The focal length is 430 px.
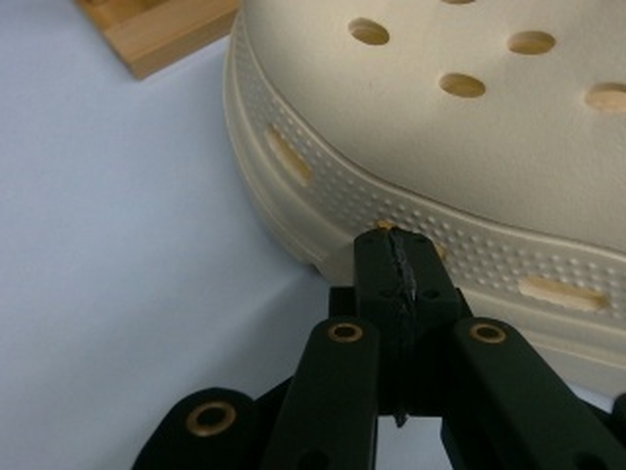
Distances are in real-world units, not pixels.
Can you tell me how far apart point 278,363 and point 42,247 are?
0.289 ft

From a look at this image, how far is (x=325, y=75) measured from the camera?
0.098m

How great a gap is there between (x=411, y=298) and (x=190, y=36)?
0.148 meters

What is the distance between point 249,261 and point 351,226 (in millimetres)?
48

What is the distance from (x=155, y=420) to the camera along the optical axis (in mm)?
127

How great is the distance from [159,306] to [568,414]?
0.120 m

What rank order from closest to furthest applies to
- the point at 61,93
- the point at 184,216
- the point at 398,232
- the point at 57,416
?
the point at 398,232 → the point at 57,416 → the point at 184,216 → the point at 61,93

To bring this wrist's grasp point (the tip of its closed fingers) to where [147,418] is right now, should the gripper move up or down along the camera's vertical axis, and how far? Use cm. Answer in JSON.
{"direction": "down", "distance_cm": 4.5}

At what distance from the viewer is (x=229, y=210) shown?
5.94 inches

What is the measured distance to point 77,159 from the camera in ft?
0.529

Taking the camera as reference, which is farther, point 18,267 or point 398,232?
point 18,267

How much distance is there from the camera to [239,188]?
6.06 inches

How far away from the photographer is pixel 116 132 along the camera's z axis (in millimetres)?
165

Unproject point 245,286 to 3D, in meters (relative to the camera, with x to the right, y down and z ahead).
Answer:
(-0.021, 0.017, 0.140)

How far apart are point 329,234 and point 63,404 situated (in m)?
0.093

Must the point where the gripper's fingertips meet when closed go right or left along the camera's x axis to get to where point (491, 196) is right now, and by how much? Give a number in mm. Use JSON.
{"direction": "right", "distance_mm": 19}

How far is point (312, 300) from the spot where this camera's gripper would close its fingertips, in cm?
3.5

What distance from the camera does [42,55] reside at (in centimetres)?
18.1

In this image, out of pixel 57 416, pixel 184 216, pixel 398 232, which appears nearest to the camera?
pixel 398 232

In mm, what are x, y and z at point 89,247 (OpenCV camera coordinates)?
(-74, 4, 148)

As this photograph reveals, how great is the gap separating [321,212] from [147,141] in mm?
86

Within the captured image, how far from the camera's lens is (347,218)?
0.107 meters

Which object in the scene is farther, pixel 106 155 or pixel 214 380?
pixel 106 155

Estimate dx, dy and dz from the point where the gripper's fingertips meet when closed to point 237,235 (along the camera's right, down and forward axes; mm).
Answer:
(-45, -7, 35)

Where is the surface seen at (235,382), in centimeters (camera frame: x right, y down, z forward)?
(-2.3, 4.4, 12.9)

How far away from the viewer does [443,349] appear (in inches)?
2.97

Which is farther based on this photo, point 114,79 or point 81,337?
point 114,79
